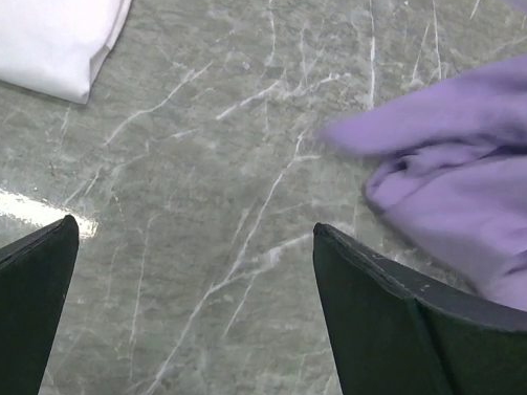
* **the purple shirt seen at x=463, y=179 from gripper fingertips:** 30.3 centimeters.
